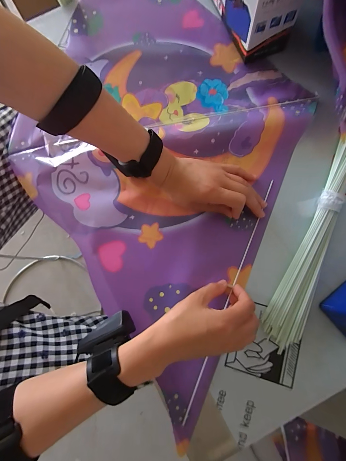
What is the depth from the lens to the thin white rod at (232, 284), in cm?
32.9
